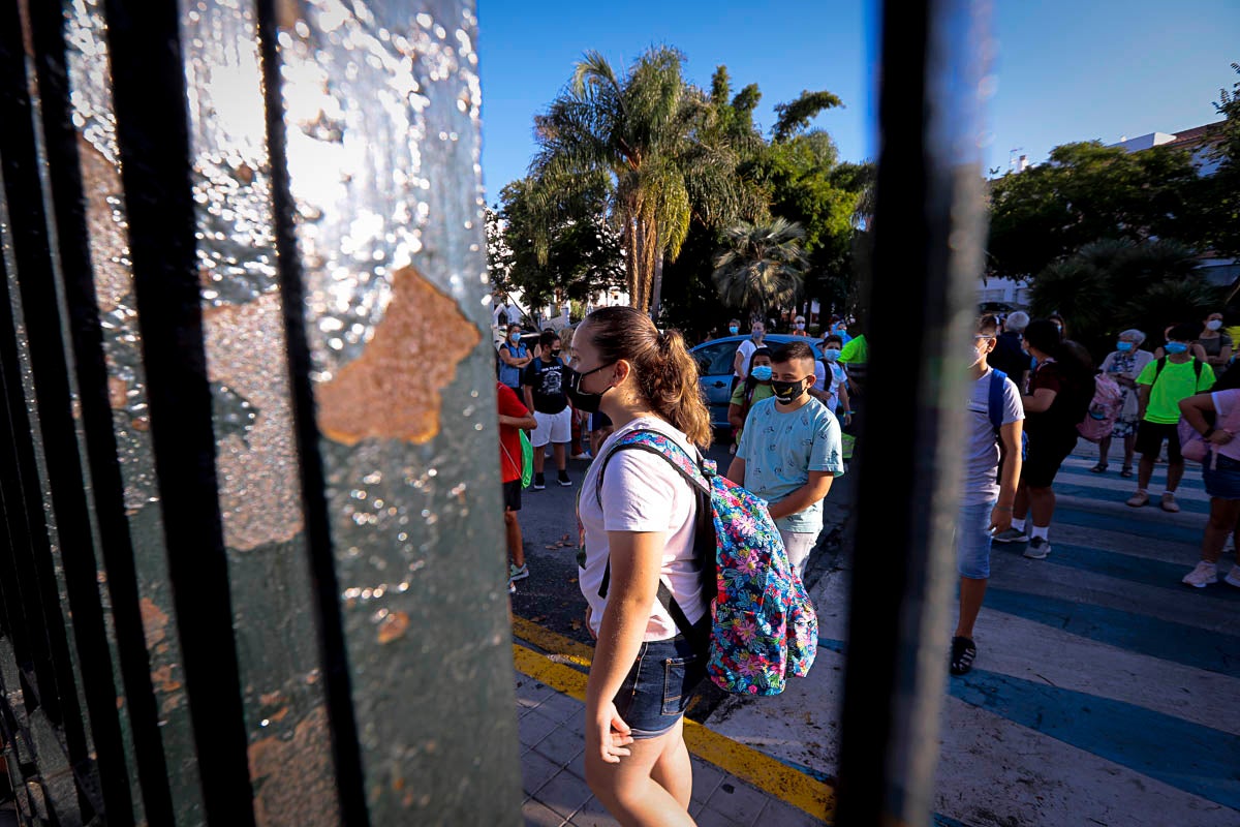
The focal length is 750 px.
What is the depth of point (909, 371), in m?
0.672
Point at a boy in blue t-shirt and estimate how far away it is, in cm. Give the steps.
Pixel: (789, 452)
Edges: (789, 342), (798, 573)
Span in pixels = √((798 - 789)² + (573 - 342)²) = 231 px
Physical span ≈ 85.5 cm
Depth = focal length × physical span / span in pixels = 750 × 85.5 / 231 = 277.6 cm
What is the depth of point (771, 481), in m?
2.805
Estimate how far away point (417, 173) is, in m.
0.848
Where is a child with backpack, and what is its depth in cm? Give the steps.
Pixel: (984, 483)
Edges: (963, 673), (993, 316)
Span in pixels = √((993 - 963)² + (673 - 316)²) = 358 px
Physical span ≈ 140.0 cm
Depth = focal length × physical span / span in pixels = 750 × 140.0 / 358 = 293.3 cm
